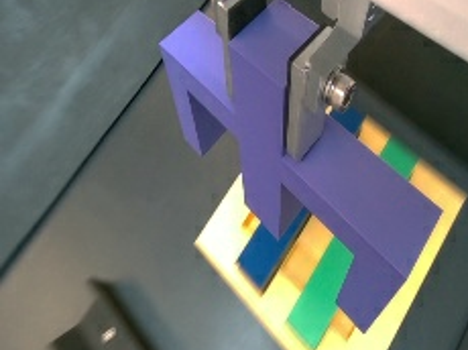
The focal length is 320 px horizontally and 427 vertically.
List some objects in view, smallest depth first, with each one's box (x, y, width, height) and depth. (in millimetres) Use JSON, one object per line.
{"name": "green strip", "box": [287, 238, 67, 112], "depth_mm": 334}
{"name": "blue strip", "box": [238, 210, 71, 81], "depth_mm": 358}
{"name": "green strip", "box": [381, 138, 38, 41], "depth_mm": 366}
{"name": "blue strip", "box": [332, 108, 34, 28], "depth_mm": 386}

